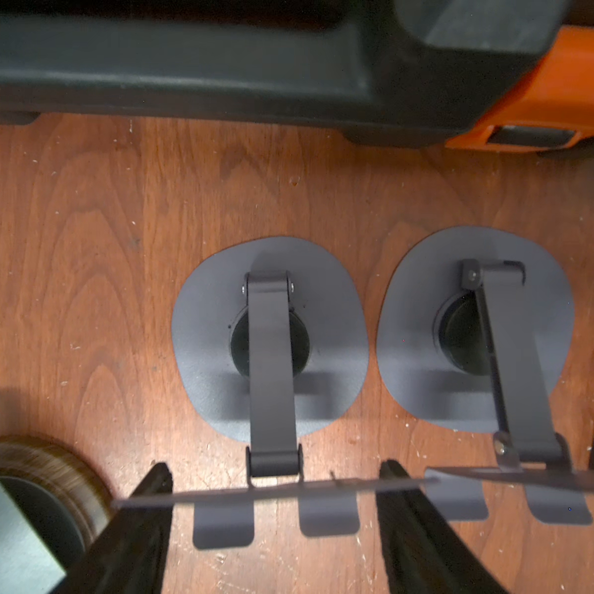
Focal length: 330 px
Depth of the opened stand at pixel (210,329) from the viewer? Round it. approx. 15 cm
In the wrist camera image, what side-to-side and up-down translation aligns the tool tip with the opened stand at pixel (210,329)? Round it. left by 3 cm / up by 1 cm
